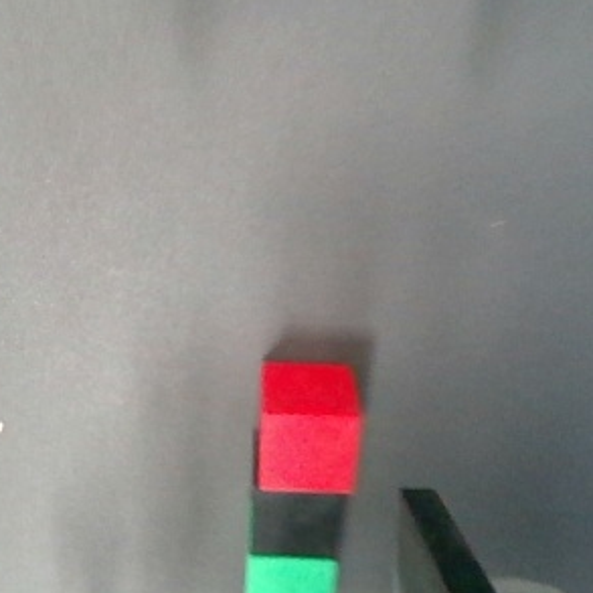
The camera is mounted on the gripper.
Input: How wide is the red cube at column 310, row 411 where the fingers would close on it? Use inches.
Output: 1.3 in
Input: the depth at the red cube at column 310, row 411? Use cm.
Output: 26.8 cm
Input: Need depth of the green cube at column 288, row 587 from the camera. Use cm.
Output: 32.7 cm
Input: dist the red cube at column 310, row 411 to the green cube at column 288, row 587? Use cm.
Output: 10.5 cm
